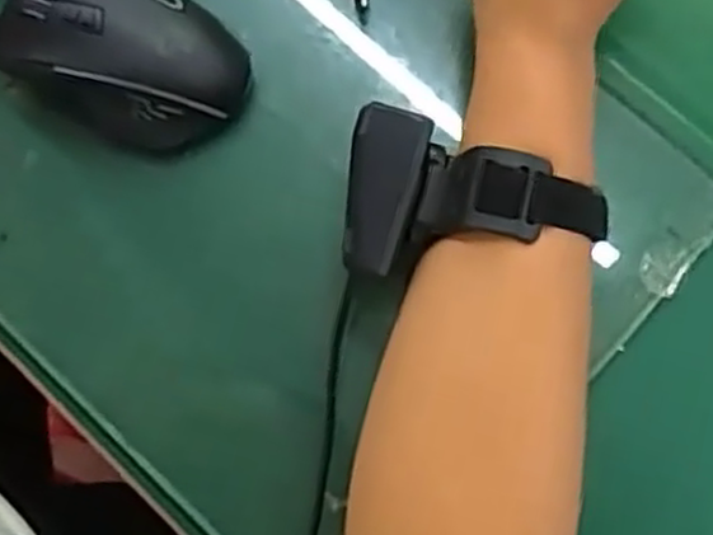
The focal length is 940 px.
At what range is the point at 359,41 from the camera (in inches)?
18.13

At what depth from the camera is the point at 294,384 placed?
1.391ft

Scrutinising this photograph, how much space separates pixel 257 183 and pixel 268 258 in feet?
0.12

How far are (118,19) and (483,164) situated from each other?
180mm

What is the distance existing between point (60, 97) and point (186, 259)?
95 mm

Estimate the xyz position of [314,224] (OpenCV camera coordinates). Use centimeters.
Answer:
(-1.9, -2.0, 43.4)

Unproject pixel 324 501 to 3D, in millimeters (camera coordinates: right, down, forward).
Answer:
(-14, 101, 411)

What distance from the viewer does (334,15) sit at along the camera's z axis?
1.513 ft

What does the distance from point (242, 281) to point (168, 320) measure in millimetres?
38

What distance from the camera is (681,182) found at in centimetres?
43.2

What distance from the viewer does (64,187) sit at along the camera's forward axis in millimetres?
445

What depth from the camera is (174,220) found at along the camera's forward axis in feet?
1.45

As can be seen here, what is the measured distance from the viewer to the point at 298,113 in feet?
1.47

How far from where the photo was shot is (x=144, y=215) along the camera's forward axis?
44.2cm

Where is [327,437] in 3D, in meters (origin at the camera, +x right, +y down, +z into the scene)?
(-0.013, 0.075, 0.418)

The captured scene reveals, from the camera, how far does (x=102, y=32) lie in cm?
41.9

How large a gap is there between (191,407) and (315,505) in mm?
71

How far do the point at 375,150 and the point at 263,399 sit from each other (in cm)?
12.5
